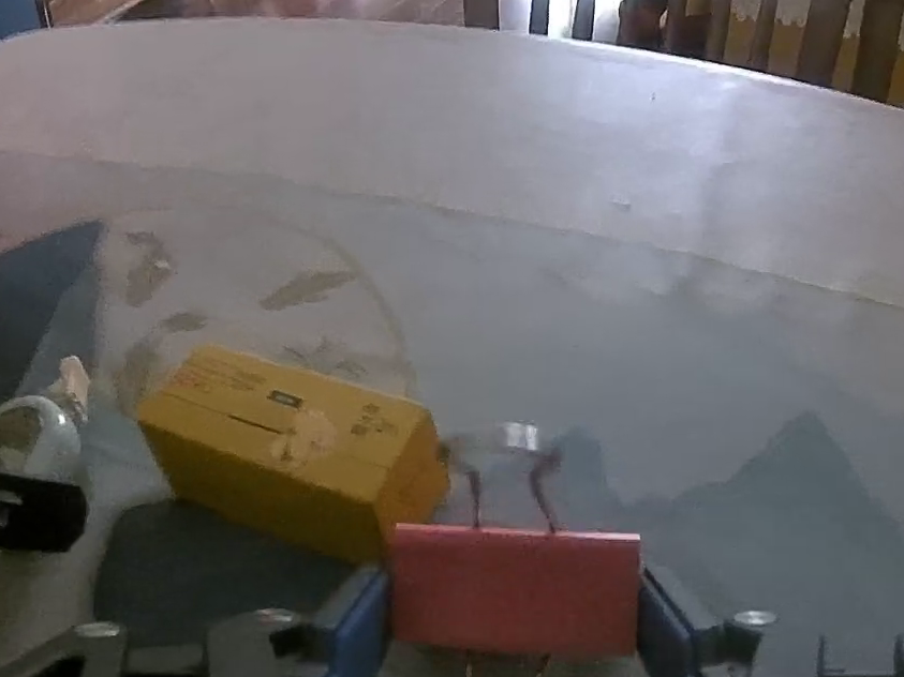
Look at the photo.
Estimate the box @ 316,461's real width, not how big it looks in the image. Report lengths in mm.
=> 41
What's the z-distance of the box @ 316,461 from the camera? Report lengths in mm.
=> 172
